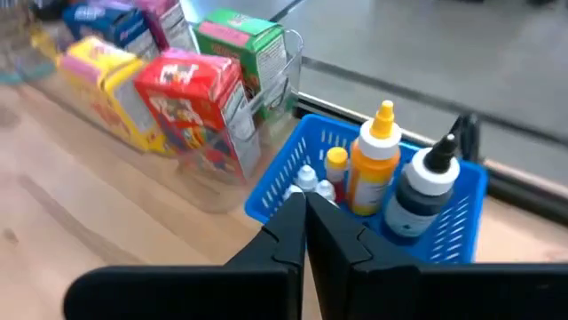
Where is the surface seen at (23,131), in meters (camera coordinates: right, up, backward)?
(-0.341, 0.037, -0.377)

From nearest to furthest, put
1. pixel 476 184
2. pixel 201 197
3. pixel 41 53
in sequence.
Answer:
1. pixel 476 184
2. pixel 201 197
3. pixel 41 53

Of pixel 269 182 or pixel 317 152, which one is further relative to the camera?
pixel 317 152

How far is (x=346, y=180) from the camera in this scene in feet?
0.869

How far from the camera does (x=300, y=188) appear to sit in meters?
0.250

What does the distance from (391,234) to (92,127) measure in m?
0.375

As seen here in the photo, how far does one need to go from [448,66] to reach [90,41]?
6.075ft

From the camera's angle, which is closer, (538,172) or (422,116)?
(538,172)

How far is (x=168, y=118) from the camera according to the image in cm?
24.3

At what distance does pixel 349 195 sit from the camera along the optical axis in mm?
250

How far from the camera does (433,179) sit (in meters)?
0.181

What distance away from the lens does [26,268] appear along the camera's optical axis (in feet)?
0.863

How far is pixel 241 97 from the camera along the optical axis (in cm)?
23.6

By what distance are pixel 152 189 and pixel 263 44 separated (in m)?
0.189

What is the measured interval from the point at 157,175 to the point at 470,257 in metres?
0.291

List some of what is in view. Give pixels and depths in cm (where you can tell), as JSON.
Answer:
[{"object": "green box", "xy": [246, 53], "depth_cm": 23.3}, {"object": "clear bin", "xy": [213, 178]}, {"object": "blue bin", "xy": [461, 192], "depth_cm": 23.8}]

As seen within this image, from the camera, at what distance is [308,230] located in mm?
92

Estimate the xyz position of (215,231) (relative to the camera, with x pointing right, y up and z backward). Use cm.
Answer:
(-6.3, -6.7, -27.2)
